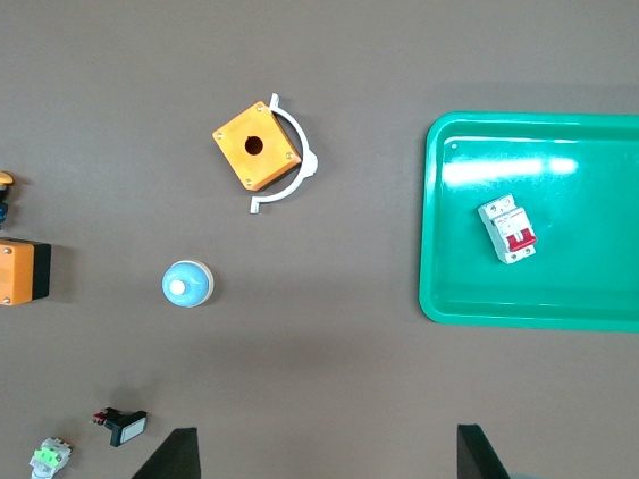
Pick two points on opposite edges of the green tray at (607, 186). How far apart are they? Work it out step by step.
Actual size ≈ 25.9 cm
Edge pixels: (558, 327), (567, 115)
Size in the image = √((567 − 558)² + (327 − 115)²) = 212 px
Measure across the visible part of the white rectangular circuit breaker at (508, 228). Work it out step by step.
Actual size ≈ 7.6 cm
Edge pixels: (496, 200), (522, 258)
Size in the image = √((522 − 496)² + (258 − 200)²) = 64 px
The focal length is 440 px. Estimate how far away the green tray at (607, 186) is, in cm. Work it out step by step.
Distance from the camera = focal length × actual size / size in the image = 440 × 25.9 / 212 = 53.8 cm
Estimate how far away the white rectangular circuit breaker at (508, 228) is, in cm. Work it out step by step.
Distance from the camera = focal length × actual size / size in the image = 440 × 7.6 / 64 = 52.2 cm
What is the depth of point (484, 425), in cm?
60.4
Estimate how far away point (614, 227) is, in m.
0.557
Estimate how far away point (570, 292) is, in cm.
57.1
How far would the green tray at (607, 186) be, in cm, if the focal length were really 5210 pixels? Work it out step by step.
Distance from the camera = focal length × actual size / size in the image = 5210 × 25.9 / 212 = 636.5 cm
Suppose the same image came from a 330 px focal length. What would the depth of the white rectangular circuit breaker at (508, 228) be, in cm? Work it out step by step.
Distance from the camera = focal length × actual size / size in the image = 330 × 7.6 / 64 = 39.2 cm
